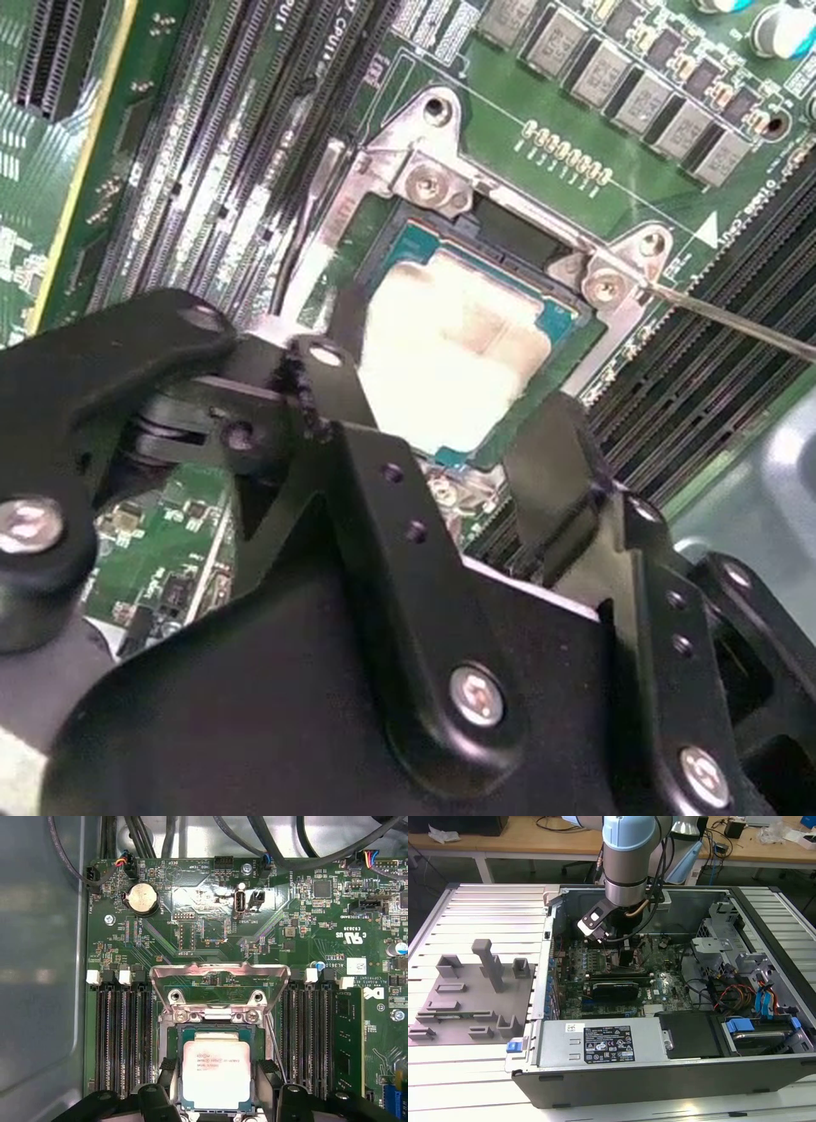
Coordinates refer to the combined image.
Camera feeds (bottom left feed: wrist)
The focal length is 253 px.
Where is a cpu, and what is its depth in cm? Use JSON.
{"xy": [217, 1073], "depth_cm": 16.3}
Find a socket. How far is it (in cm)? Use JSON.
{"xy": [220, 982], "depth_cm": 17.3}
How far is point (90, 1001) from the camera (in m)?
0.173
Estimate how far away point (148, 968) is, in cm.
17.5
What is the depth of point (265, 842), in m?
0.139
